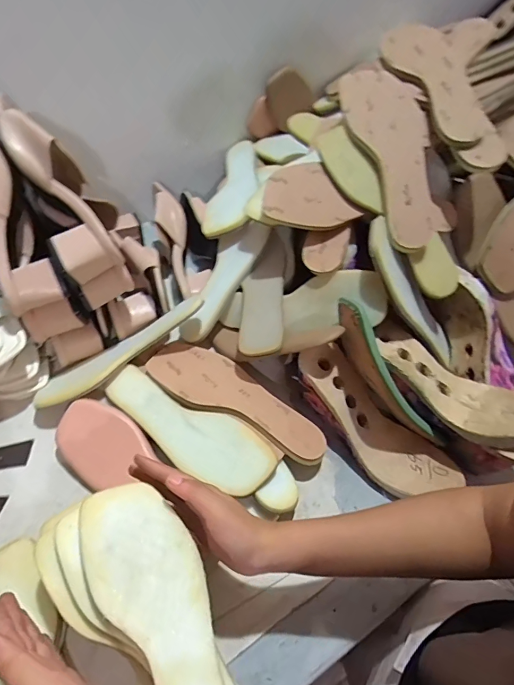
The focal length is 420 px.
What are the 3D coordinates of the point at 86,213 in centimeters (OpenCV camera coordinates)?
(-19.0, -14.5, 47.1)

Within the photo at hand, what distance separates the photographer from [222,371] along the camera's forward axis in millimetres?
558

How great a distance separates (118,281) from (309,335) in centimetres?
24.3

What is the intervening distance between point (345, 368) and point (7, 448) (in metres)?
0.431

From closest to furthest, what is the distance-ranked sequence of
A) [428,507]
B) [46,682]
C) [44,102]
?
[46,682] < [428,507] < [44,102]

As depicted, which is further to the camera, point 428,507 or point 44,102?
point 44,102

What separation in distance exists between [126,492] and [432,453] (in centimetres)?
37.1

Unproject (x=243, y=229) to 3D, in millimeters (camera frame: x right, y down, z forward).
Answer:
(-19, -163, 605)

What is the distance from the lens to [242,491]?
1.537 feet

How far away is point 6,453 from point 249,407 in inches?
11.91

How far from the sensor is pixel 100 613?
0.325 meters

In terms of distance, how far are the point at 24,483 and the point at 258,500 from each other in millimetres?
279

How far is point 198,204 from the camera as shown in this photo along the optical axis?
65.3cm

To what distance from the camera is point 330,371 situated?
522 millimetres

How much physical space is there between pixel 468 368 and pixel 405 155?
28.0cm

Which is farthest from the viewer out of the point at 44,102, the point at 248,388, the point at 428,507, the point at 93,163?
the point at 44,102

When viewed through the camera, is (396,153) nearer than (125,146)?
Yes

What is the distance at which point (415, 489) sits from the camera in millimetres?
507

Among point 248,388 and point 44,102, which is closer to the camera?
point 248,388

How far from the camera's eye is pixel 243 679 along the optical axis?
0.406 m

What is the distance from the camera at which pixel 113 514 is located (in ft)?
1.184

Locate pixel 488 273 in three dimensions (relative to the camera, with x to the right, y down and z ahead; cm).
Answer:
(30.2, -9.0, 55.1)

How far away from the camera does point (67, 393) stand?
20.53 inches
